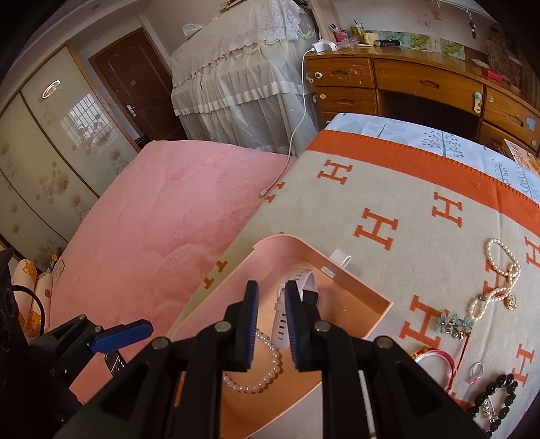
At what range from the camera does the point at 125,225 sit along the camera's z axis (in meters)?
0.75

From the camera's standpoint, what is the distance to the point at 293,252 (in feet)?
0.67

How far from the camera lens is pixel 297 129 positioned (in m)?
1.08

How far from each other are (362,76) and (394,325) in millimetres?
960

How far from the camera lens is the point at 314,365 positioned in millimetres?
66

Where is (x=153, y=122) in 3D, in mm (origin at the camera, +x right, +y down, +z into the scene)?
(-1676, -1569, 2290)

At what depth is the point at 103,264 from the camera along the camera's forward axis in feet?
2.13

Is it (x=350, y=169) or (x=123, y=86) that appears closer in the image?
(x=350, y=169)

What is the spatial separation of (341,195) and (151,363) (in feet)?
0.88

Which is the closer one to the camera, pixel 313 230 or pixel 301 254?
pixel 301 254

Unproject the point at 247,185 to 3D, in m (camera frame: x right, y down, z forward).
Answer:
(-0.065, -0.131, 0.558)

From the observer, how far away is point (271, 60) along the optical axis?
0.78 meters

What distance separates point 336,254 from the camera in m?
0.19

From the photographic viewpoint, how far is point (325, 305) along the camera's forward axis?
7.44 inches

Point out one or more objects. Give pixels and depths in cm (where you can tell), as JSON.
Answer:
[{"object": "pink tray", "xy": [371, 297], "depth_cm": 14.7}, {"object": "ring", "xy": [477, 370]}, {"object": "white smartwatch", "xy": [280, 328], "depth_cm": 14.8}, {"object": "red cord bracelet", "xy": [439, 361]}, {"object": "white pearl bracelet", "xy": [267, 375]}]

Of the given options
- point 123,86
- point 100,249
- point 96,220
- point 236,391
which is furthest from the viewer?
point 123,86

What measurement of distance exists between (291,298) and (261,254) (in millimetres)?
107
